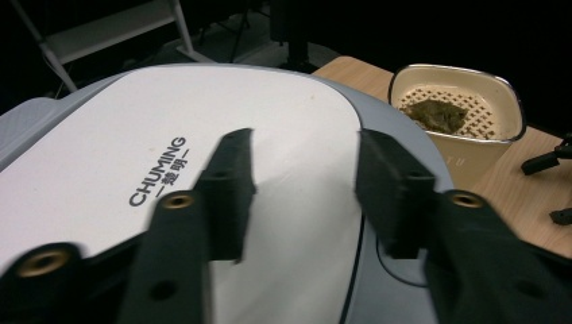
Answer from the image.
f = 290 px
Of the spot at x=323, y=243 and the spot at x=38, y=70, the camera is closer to the spot at x=323, y=243.
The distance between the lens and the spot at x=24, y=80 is 1.609 m.
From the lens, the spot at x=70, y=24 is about 1.597 m away.
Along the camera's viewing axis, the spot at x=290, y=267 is 0.089 m out.
